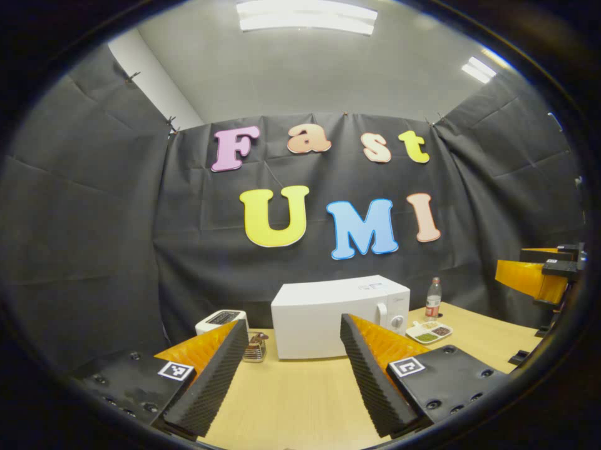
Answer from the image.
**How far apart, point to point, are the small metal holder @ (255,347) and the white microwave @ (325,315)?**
27.6 cm

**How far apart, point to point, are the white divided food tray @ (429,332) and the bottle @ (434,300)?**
16.9 cm

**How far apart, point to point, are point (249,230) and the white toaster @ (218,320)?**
49.6 cm

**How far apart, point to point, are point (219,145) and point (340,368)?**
137.4 cm

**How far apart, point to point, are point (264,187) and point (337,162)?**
43.2 cm

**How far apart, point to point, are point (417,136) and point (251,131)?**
115.5 cm

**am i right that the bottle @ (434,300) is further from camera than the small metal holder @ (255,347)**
yep

